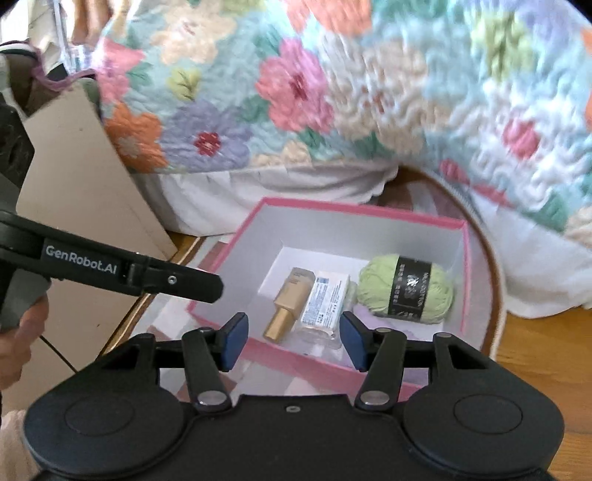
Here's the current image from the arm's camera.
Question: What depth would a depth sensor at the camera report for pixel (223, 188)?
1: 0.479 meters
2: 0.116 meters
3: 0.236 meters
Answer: 1: 0.479 meters

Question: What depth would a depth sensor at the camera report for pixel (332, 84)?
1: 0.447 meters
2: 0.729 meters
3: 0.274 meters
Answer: 3: 0.274 meters

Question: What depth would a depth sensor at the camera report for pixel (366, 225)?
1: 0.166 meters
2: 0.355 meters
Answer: 2: 0.355 meters

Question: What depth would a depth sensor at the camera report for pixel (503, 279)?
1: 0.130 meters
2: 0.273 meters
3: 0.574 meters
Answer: 2: 0.273 meters

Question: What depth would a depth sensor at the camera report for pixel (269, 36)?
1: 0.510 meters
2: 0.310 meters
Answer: 2: 0.310 meters

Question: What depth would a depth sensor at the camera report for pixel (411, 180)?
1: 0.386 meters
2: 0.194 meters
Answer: 1: 0.386 meters

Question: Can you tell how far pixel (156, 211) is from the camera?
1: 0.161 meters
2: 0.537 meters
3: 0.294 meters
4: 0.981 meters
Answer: 2: 0.537 meters

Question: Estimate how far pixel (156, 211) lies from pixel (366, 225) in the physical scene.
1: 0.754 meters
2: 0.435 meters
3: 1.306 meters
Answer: 2: 0.435 meters

